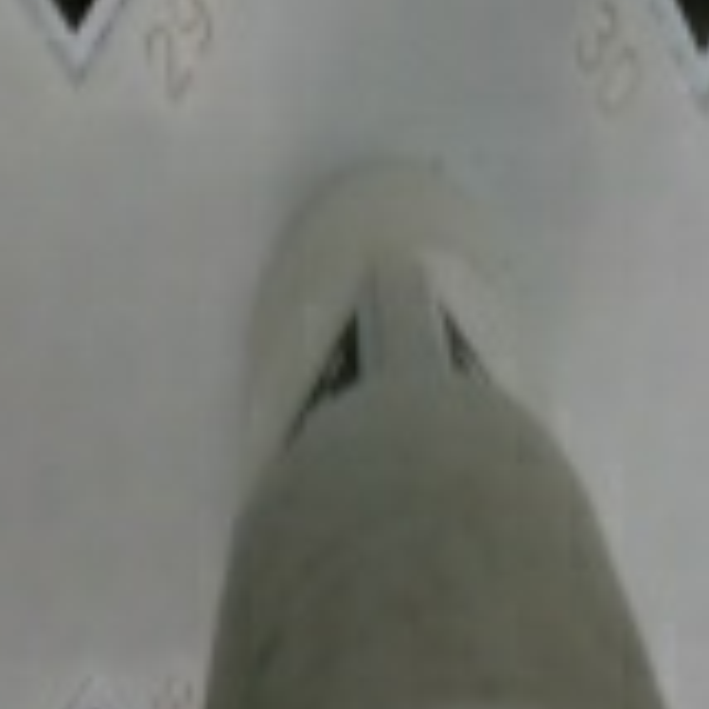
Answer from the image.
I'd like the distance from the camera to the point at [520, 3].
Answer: 145 mm
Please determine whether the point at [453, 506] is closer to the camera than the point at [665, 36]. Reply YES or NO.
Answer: YES
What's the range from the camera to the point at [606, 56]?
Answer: 147 mm
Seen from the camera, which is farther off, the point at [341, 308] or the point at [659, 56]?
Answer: The point at [659, 56]
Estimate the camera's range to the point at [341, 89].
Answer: 147 mm
